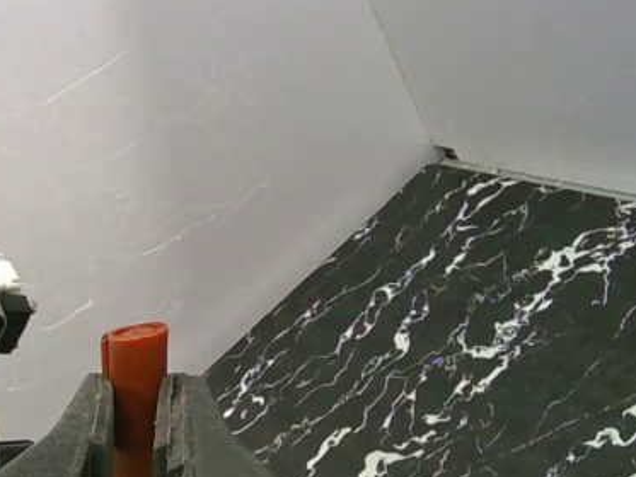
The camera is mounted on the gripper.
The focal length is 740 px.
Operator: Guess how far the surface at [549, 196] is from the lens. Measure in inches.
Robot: 31.3 in.
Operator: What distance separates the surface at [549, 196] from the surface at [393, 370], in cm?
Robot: 24.8 cm.
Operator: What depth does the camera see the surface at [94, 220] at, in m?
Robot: 0.725 m.
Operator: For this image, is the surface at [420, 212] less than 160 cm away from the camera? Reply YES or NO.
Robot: YES.
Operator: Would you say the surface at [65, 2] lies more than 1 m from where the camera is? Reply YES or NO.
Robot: NO.
